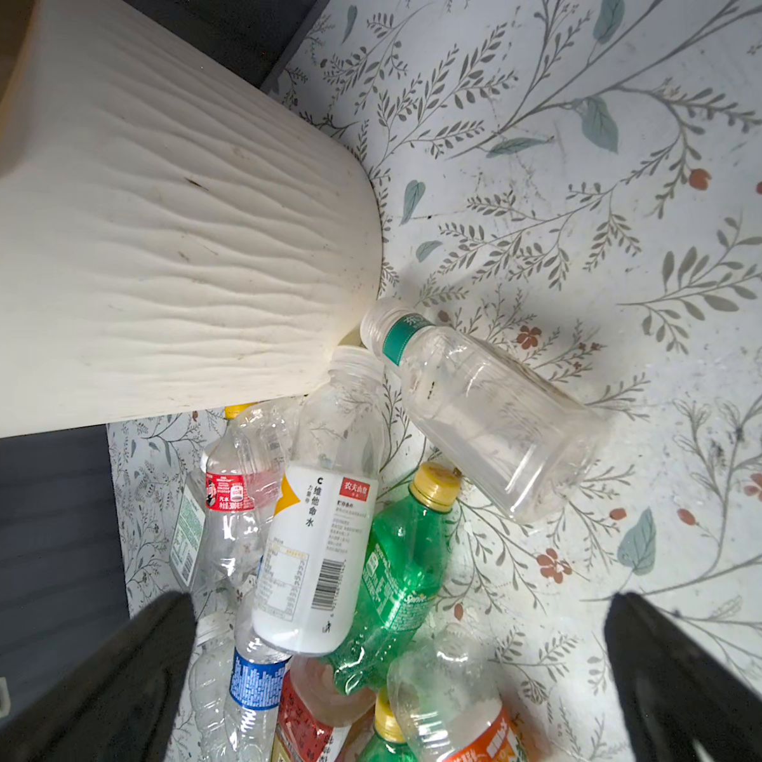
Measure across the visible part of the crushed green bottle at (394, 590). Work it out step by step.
Actual size ~ 15.6 cm
Edges: (359, 689), (439, 464)
Apparent size = sqrt((439 - 359)**2 + (689 - 464)**2) = 239 px
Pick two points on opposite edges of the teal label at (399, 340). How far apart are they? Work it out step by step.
Actual size ~ 3.3 cm
Edges: (386, 357), (420, 315)
Apparent size = sqrt((420 - 386)**2 + (357 - 315)**2) = 54 px
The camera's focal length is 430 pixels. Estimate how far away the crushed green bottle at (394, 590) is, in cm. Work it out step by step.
Distance = focal length * actual size / apparent size = 430 * 15.6 / 239 = 28.1 cm
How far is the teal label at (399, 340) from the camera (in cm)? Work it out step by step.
Distance = focal length * actual size / apparent size = 430 * 3.3 / 54 = 26.3 cm
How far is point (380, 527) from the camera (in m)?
0.302
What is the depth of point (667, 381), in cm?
21.1
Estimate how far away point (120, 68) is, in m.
0.187
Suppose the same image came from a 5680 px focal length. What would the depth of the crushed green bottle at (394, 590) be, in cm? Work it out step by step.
Distance = focal length * actual size / apparent size = 5680 * 15.6 / 239 = 370.7 cm
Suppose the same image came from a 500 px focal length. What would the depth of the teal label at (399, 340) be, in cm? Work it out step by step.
Distance = focal length * actual size / apparent size = 500 * 3.3 / 54 = 30.6 cm
